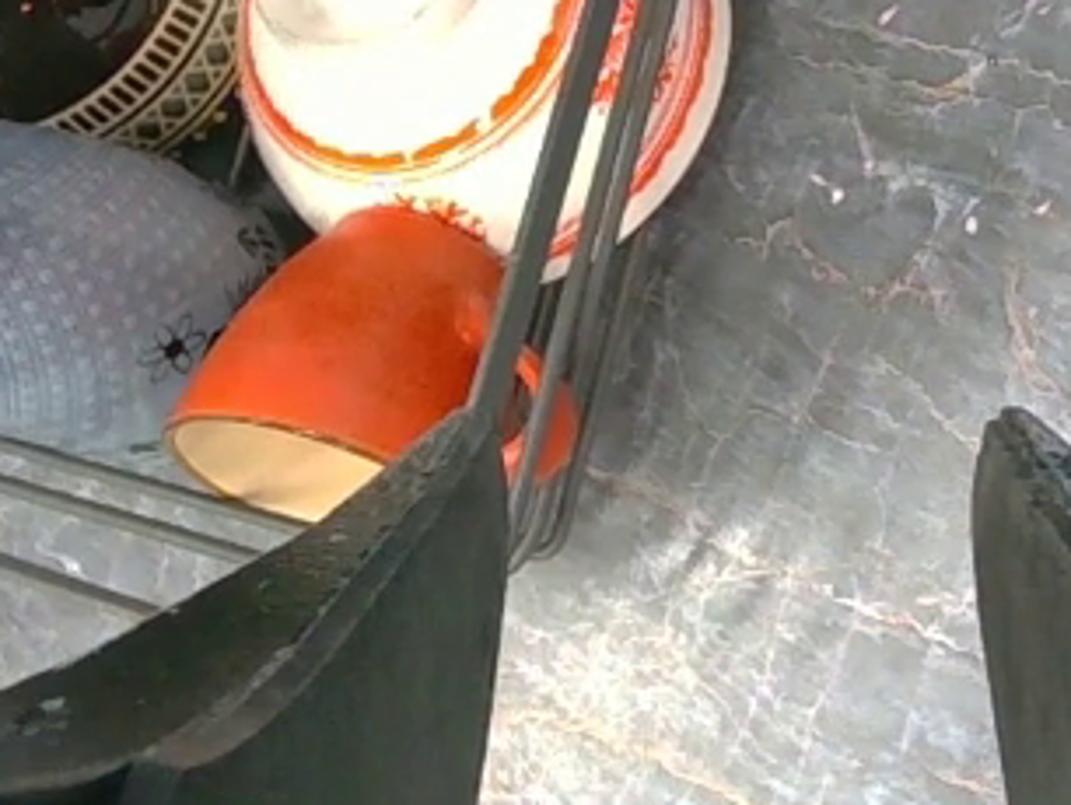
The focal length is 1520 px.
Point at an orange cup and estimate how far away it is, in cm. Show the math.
Position in the image: (334, 376)
Edges: (219, 489), (471, 236)
Size in the image = √((471 - 219)² + (489 - 236)²) = 357 px
Physical size ≈ 6.8 cm
Depth = focal length × physical size / size in the image = 1520 × 6.8 / 357 = 29.0 cm
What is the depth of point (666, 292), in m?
0.349
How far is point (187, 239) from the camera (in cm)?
31.8
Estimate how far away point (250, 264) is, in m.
0.335
